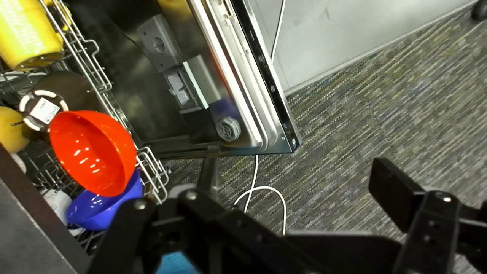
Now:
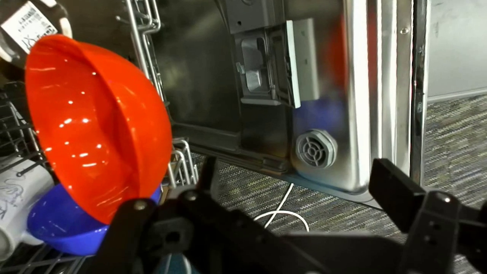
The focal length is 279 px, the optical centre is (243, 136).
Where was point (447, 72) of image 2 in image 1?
[346, 42]
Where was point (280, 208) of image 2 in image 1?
[253, 186]
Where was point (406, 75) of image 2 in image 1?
[258, 74]
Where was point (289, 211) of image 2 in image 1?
[262, 186]
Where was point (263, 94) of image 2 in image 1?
[191, 105]
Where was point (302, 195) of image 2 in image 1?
[267, 170]
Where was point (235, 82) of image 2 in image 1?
[173, 101]
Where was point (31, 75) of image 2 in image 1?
[53, 134]
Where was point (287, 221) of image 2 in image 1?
[263, 195]
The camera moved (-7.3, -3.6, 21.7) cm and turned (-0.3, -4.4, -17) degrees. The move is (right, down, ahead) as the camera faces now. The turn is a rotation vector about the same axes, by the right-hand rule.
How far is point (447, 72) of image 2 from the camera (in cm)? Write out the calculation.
Same point in image 1: (346, 42)
Lens distortion: small
Without the rotation = (346, 42) rotated by (0.3, 4.4, 17) degrees = (395, 76)
Disparity in x = 395 - 447 = -52 px
Pixels from centre = 395 - 243 = 152 px
Depth = (focal length * move right - pixels from centre * move ahead) / disparity = (279 * (-7.3) - 152 * 21.7) / (-52) = (-2036.7 - 3298.4) / (-52) = -5335.1 / (-52) = 102.6 cm
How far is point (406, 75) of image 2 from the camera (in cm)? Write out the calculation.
Same point in image 1: (258, 74)
Lens distortion: small
Without the rotation = (258, 74) rotated by (0.3, 4.4, 17) degrees = (297, 82)
Disparity in x = 297 - 406 = -109 px
Pixels from centre = 297 - 243 = 54 px
Depth = (focal length * move right - pixels from centre * move ahead) / disparity = (279 * (-7.3) - 54 * 21.7) / (-109) = (-2036.7 - 1171.8) / (-109) = -3208.5 / (-109) = 29.4 cm
